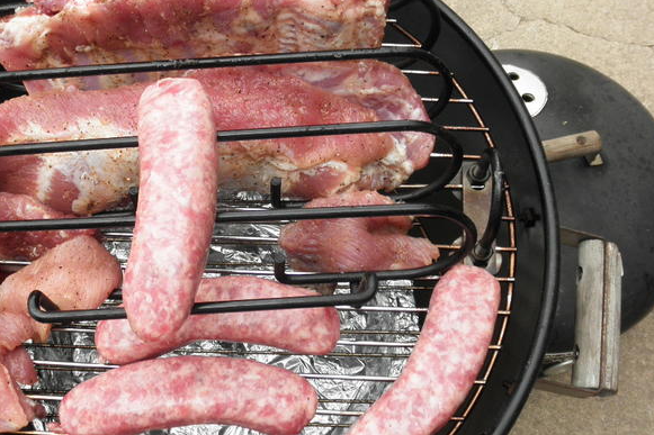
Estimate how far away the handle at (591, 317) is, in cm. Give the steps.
Edges: (614, 242), (572, 395)
True size ≈ 10.0 cm
Size in pixels = √((614 − 572)² + (395 − 242)²) = 159 px
Focal length ≈ 820 px
Depth = focal length × true size ÷ size in pixels = 820 × 10.0 ÷ 159 = 51.6 cm
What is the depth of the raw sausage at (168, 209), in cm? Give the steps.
Edges: (183, 77), (160, 341)
True size ≈ 13.3 cm
Size in pixels = √((183 − 160)² + (341 − 77)²) = 265 px
Depth = focal length × true size ÷ size in pixels = 820 × 13.3 ÷ 265 = 41.2 cm
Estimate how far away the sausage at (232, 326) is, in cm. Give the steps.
Edges: (96, 324), (337, 312)
True size ≈ 13.6 cm
Size in pixels = √((337 − 96)² + (324 − 312)²) = 241 px
Depth = focal length × true size ÷ size in pixels = 820 × 13.6 ÷ 241 = 46.3 cm
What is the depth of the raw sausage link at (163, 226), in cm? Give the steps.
Edges: (184, 77), (160, 343)
True size ≈ 13.4 cm
Size in pixels = √((184 − 160)² + (343 − 77)²) = 267 px
Depth = focal length × true size ÷ size in pixels = 820 × 13.4 ÷ 267 = 41.2 cm
